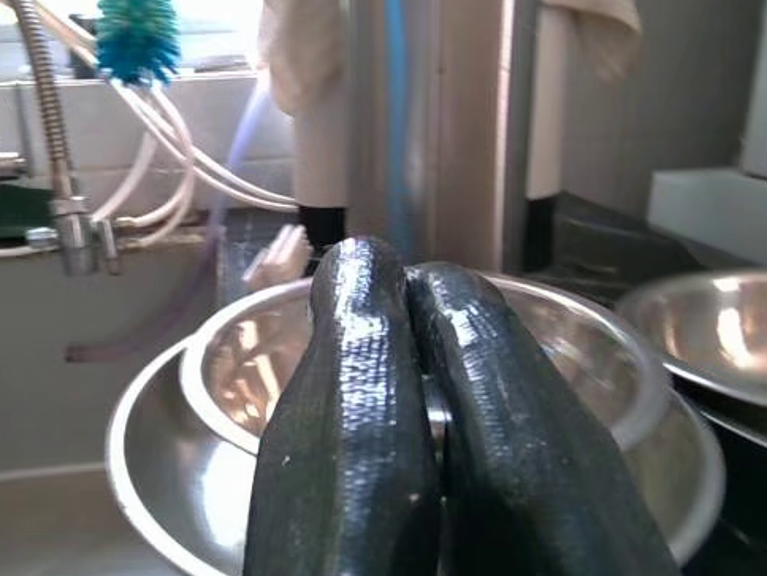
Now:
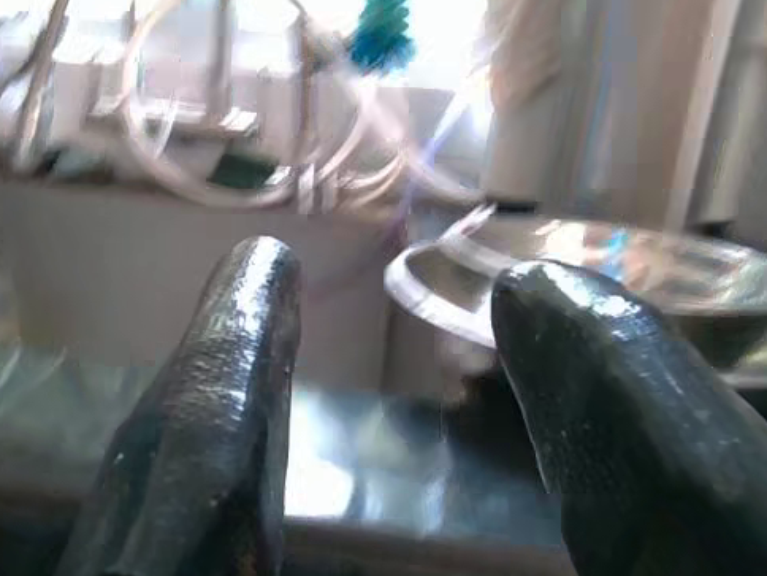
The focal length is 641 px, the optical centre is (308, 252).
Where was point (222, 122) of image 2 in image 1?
out of view
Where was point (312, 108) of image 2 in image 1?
[64, 140]
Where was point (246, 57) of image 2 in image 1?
out of view
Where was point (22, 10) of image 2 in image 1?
out of view
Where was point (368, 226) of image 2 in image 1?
[175, 255]
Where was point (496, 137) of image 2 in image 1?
[296, 138]
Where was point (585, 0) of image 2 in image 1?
out of view
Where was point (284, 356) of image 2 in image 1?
on the gripper
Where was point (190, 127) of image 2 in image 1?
out of view
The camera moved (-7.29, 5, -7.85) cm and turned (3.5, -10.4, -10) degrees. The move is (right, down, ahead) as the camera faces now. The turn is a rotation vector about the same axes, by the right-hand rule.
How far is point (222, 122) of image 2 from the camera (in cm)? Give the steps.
Same point in image 1: out of view, so can't triangulate
Depth ≈ 64.2 cm
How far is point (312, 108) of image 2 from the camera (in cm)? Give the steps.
Same point in image 1: (64, 140)
Lens distortion: small
With the camera's turn undone = (64, 140) rotated by (-3.5, 10.4, 10) degrees = (209, 156)
Shift in x = 209 - 312 = -103 px
Pixels from centre = 209 - 308 = -99 px
Depth = (focal length * move right - pixels from centre * move ahead) / shift = (641 * (-7.29) - (-99) * (-7.85)) / (-103) = (-4672.89 - 777.15) / (-103) = -5450.04 / (-103) = 52.9 cm
